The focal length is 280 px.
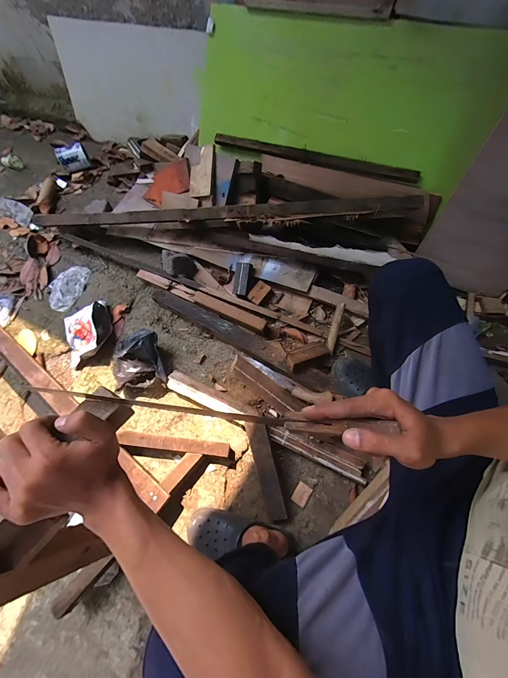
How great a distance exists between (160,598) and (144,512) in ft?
0.24

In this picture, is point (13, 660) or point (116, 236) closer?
point (13, 660)

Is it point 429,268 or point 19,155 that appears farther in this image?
point 19,155

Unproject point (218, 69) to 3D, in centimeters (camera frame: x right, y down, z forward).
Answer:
(-12.1, -92.5, 96.2)

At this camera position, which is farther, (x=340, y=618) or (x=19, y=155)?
(x=19, y=155)

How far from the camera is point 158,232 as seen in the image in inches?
44.29

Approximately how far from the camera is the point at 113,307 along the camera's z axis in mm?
1095

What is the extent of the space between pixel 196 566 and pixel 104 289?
110.8cm

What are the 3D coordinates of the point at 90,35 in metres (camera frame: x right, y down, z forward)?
(-0.697, -1.296, 1.199)

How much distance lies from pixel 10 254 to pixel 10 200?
0.953ft

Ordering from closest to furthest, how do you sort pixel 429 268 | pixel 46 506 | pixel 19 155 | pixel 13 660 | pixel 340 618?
pixel 46 506 → pixel 340 618 → pixel 429 268 → pixel 13 660 → pixel 19 155

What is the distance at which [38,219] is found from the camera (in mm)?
1116

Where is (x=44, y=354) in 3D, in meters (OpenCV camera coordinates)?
(-0.769, 0.055, 1.031)

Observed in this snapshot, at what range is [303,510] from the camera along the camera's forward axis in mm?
793

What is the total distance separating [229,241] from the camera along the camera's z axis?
103.0 centimetres

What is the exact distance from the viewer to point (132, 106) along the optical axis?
1.31m

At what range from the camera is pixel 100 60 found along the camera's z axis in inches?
49.23

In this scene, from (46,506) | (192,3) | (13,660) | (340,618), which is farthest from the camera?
(192,3)

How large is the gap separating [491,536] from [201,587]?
1.023 ft

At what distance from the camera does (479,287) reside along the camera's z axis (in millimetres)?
1061

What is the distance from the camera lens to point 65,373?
1.01m

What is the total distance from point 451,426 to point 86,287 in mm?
1265

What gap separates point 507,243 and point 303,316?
729mm
